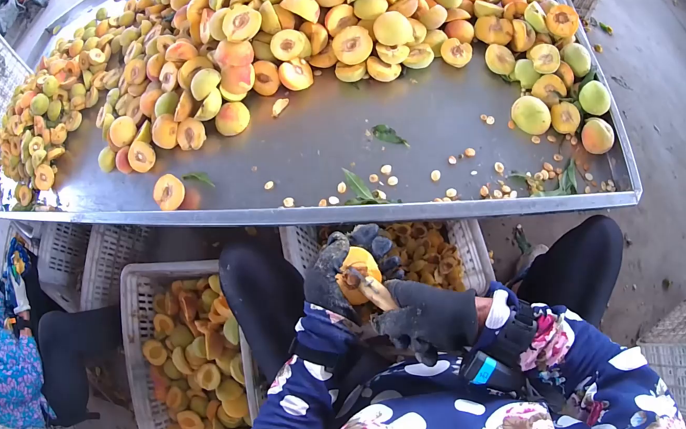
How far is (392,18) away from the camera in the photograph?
1.508ft

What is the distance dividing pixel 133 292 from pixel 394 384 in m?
0.643

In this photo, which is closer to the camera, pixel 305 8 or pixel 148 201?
pixel 305 8

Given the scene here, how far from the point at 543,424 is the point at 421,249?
532 millimetres

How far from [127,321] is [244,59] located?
0.630 meters

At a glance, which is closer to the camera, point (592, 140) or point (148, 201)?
point (592, 140)

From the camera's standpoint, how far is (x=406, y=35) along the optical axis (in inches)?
18.77

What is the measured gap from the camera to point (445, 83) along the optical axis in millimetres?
515

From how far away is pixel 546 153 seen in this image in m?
0.444

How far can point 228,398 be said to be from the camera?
1.856 ft

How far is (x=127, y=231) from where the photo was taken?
83.6 cm

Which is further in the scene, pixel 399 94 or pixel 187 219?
pixel 399 94

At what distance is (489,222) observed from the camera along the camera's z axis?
31.76 inches

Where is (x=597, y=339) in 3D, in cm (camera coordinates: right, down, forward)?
(25.7, 13.8, 23.6)

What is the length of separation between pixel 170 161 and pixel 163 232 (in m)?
0.428

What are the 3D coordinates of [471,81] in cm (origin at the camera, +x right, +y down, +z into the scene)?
(22.9, -23.8, 50.7)

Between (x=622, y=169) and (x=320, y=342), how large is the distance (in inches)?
21.31

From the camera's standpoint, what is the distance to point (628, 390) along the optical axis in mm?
169

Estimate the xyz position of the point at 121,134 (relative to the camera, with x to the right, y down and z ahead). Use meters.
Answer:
(-0.460, -0.151, 0.528)

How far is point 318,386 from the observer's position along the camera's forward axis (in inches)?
12.76

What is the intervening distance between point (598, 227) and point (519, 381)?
267mm
